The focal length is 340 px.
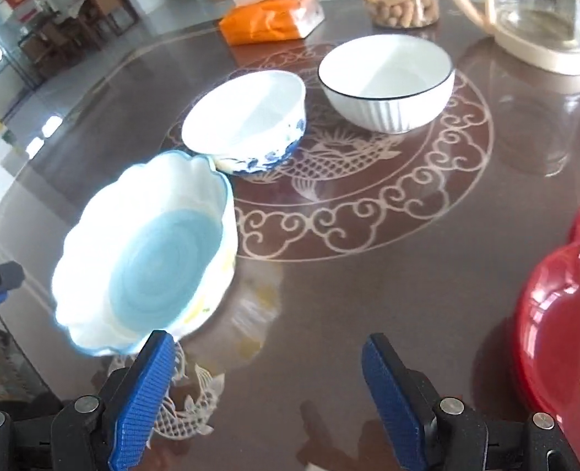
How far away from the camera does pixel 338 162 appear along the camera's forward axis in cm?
28.0

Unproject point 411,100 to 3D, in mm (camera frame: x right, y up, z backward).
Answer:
(86, 94, -215)

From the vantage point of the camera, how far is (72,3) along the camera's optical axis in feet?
10.14

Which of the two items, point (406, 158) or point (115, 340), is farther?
point (406, 158)

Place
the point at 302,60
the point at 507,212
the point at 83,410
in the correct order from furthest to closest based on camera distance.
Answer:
the point at 302,60 → the point at 507,212 → the point at 83,410

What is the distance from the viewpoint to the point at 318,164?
286 millimetres

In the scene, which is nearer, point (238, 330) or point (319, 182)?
point (238, 330)

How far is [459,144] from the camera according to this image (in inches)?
9.98

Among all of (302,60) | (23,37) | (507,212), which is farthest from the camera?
(23,37)

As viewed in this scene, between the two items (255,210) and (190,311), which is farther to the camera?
(255,210)

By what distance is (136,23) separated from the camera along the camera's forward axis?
343.9 cm

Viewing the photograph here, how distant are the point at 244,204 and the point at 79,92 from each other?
3.43 meters

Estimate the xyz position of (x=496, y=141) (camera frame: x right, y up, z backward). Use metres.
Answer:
(0.177, 0.081, -0.244)

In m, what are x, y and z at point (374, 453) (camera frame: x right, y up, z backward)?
(0.049, -0.119, -0.156)

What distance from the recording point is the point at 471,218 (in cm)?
21.6

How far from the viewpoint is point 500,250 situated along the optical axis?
196 mm

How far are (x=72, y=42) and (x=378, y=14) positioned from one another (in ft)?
15.24

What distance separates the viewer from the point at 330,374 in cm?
19.0

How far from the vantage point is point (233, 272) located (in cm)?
24.0

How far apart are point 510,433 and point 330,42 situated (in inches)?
18.44

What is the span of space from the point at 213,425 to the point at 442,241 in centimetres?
19.4

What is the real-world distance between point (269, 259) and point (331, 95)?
5.34 inches

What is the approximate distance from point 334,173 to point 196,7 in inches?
136.39
